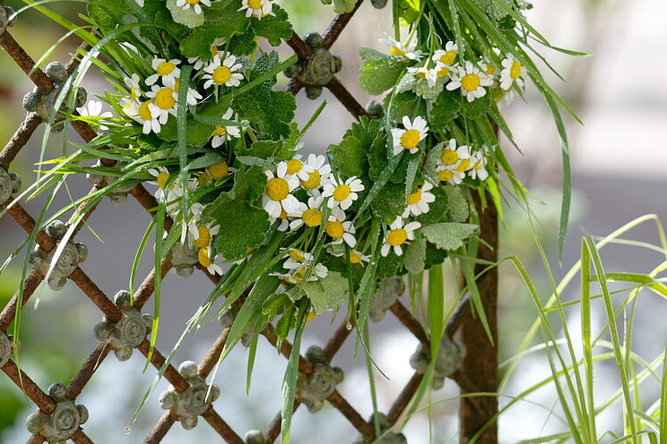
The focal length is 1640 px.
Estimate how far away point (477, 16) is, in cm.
90.2
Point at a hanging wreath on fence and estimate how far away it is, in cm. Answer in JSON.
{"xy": [235, 38], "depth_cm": 85.7}
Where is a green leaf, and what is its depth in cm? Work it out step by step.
Position in the image: (238, 227)
Endpoints: (222, 195), (250, 251)
Span in the image = √((250 - 222)² + (251 - 195)²) = 63 px
Real span ≈ 3.2 cm
Depth = focal length × real span / span in the image = 1640 × 3.2 / 63 = 83.3 cm
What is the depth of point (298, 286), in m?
0.89
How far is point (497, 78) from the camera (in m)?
0.92
